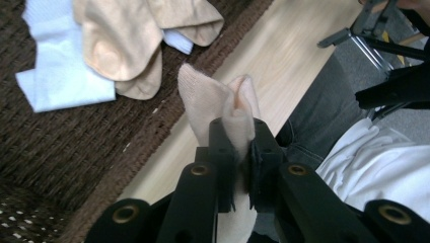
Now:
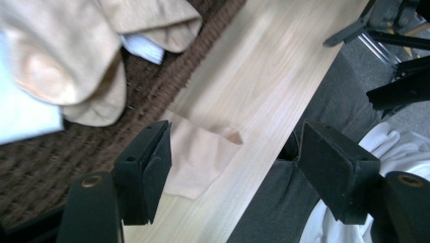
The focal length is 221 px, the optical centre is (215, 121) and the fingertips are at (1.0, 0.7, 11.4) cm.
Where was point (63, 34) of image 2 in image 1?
[127, 27]
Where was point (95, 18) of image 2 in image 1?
[147, 16]
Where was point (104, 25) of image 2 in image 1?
[152, 22]
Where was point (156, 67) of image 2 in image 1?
[185, 57]
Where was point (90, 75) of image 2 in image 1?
[142, 59]
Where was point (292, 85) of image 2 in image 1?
[291, 79]
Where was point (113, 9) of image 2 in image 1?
[157, 9]
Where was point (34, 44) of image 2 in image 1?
[102, 33]
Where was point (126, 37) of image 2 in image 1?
[165, 32]
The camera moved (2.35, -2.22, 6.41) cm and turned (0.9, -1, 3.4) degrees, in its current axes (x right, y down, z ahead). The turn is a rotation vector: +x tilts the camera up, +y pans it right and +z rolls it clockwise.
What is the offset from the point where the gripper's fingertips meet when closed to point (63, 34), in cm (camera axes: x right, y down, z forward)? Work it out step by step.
Same point in image 1: (127, 27)
Lens distortion: small
Without the rotation = (127, 27) rotated by (-0.9, 1, -3.4) degrees = (127, 37)
Shift in x = 127 - 63 = 64 px
Pixels from centre = 127 - 215 = -88 px
Depth = (focal length × move right - pixels from centre × move ahead) / shift = (221 × 2.35 - (-88) × 6.41) / 64 = (519.35 - (-564.08)) / 64 = 1083.43 / 64 = 16.9 cm
Right of the camera ≈ -11.7 cm
Down from the camera ≈ -6.8 cm
From the fingertips = (right, down, depth) - fingertips = (-11.7, -6.8, 16.9) - (1.0, 0.7, 11.4) = (-12.7, -7.5, 5.5) cm
Between the fingers? no
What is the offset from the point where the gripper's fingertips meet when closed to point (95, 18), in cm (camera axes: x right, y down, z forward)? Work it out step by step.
Same point in image 1: (147, 16)
Lens distortion: small
Without the rotation = (147, 16) rotated by (-0.9, 1, -3.4) degrees = (146, 25)
Shift in x = 146 - 95 = 51 px
Pixels from centre = 146 - 215 = -69 px
Depth = (focal length × move right - pixels from centre × move ahead) / shift = (221 × 2.35 - (-69) × 6.41) / 51 = (519.35 - (-442.29)) / 51 = 961.64 / 51 = 18.9 cm
Right of the camera ≈ -10.4 cm
Down from the camera ≈ -8.9 cm
From the fingertips = (right, down, depth) - fingertips = (-10.4, -8.9, 18.9) - (1.0, 0.7, 11.4) = (-11.4, -9.6, 7.5) cm
Between the fingers? no
